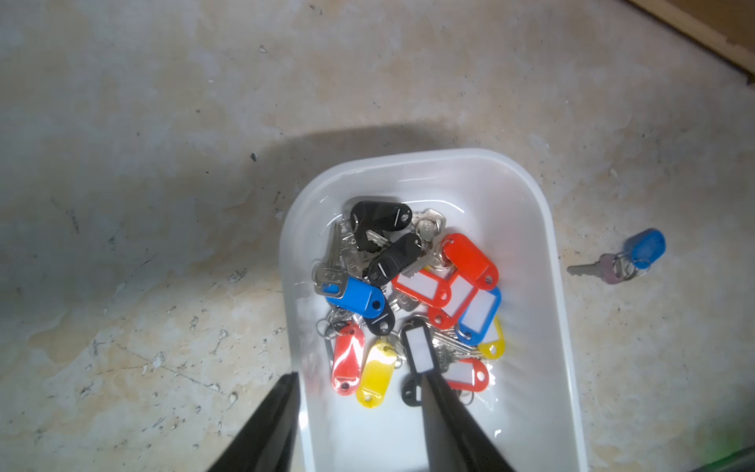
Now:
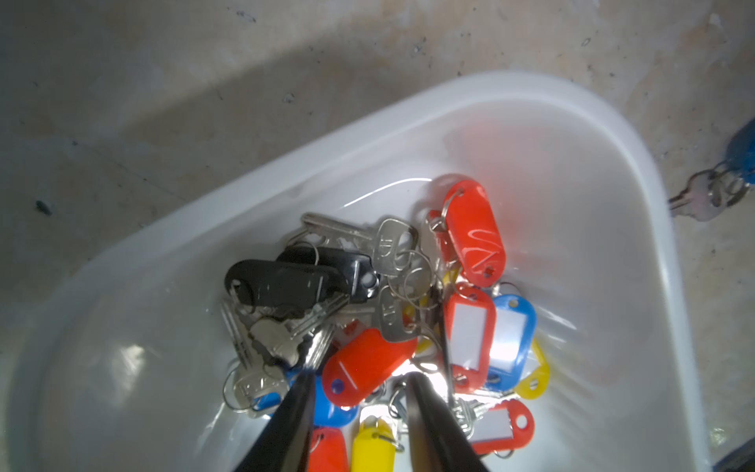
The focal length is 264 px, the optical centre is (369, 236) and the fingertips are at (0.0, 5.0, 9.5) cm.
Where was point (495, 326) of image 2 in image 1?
[475, 296]
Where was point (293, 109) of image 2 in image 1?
[385, 149]
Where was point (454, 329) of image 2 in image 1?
[452, 289]
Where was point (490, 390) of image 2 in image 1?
[463, 343]
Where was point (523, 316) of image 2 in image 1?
[493, 297]
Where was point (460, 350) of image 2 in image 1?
[452, 304]
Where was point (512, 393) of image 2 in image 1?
[477, 350]
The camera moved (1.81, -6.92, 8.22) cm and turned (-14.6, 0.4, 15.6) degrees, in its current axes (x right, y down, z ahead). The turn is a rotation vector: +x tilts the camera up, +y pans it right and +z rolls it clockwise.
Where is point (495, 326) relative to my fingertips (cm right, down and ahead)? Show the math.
Same point in image 1: (475, 296)
Lens distortion: small
With the camera's turn undone = (475, 296) rotated by (14.6, -0.4, -15.6) degrees = (475, 199)
Disparity in y = 199 - 326 = -127 px
Pixels from centre = 199 - 236 = -37 px
Depth = (focal length * move down - pixels from centre * move ahead) / disparity = (264 * (-6.92) - (-37) * 8.22) / (-127) = (-1826.88 - (-304.14)) / (-127) = -1522.74 / (-127) = 12.0 cm
Right of the camera ≈ 5.8 cm
Down from the camera ≈ 3.9 cm
From the fingertips = (right, down, depth) - fingertips = (5.8, 3.9, 12.0) - (0.0, 5.0, 9.5) = (5.8, -1.1, 2.5) cm
If I closed now, would that point be between the fingertips? no
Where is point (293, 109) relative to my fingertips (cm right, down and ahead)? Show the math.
Same point in image 1: (385, 149)
Lens distortion: small
With the camera's turn undone = (385, 149) rotated by (14.6, -0.4, -15.6) degrees = (348, 65)
Disparity in x = 348 - 293 = 55 px
Pixels from centre = 348 - 369 = -21 px
Depth = (focal length * move right - pixels from centre * move ahead) / disparity = (264 * 1.81 - (-21) * 8.22) / 55 = (477.84 - (-172.62)) / 55 = 650.46 / 55 = 11.8 cm
Right of the camera ≈ -3.4 cm
Down from the camera ≈ -5.3 cm
From the fingertips = (right, down, depth) - fingertips = (-3.4, -5.3, 11.8) - (0.0, 5.0, 9.5) = (-3.4, -10.3, 2.3) cm
If I closed now, would that point be between the fingertips? no
